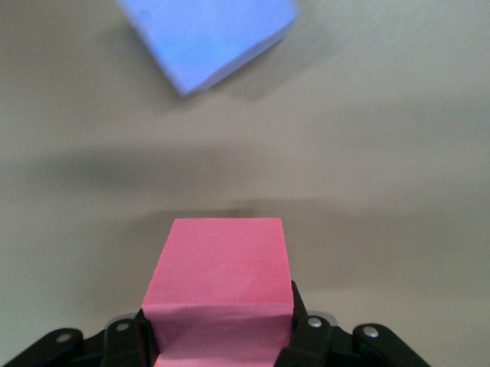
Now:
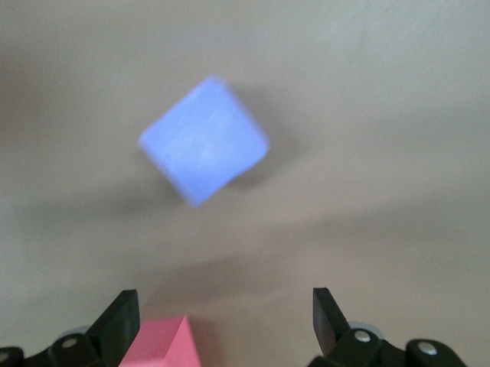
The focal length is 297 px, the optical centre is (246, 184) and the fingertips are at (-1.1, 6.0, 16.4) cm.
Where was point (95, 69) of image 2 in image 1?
out of view
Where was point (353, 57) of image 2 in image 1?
out of view
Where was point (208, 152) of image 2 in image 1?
[210, 8]
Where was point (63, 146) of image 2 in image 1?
out of view
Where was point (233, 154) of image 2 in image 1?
[247, 16]
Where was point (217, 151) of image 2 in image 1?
[225, 9]
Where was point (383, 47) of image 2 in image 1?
out of view
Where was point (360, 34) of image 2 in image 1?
out of view
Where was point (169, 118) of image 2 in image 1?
out of view
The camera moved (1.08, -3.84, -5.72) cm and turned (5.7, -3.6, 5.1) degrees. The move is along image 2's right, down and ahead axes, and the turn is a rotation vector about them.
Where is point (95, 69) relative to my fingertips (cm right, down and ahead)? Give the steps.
Match in image 1: out of view, so can't triangulate
Depth ≈ 23.6 cm
Right of the camera ≈ -12.2 cm
Down from the camera ≈ -9.2 cm
From the fingertips = (right, down, depth) - fingertips = (-12.2, -9.2, 23.6) - (-1.1, 6.0, 16.4) = (-11.1, -15.2, 7.2) cm
Between the fingers? no
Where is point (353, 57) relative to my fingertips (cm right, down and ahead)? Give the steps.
Match in image 1: out of view, so can't triangulate
Depth ≈ 22.0 cm
Right of the camera = (x - centre x) · depth / focal length = (353 - 246) · 22.0 / 297 = 7.9 cm
Down from the camera = (y - centre y) · depth / focal length = (57 - 184) · 22.0 / 297 = -9.4 cm
From the fingertips = (right, down, depth) - fingertips = (7.9, -9.4, 22.0) - (-1.1, 6.0, 16.4) = (9.0, -15.4, 5.6) cm
Between the fingers? no
